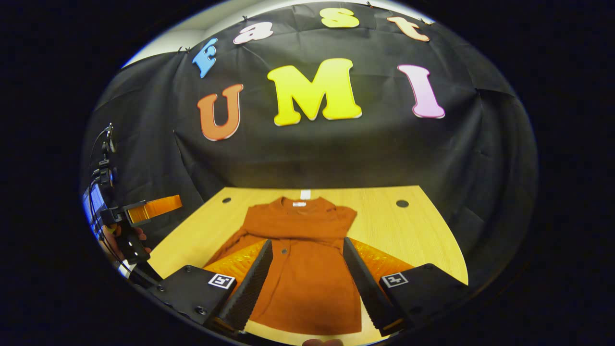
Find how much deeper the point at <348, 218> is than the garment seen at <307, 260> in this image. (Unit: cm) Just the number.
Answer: 14.5
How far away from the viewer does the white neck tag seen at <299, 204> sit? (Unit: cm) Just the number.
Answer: 64.9
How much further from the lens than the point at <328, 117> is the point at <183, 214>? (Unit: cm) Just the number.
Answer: 18.4
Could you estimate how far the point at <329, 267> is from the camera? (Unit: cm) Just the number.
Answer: 34.2
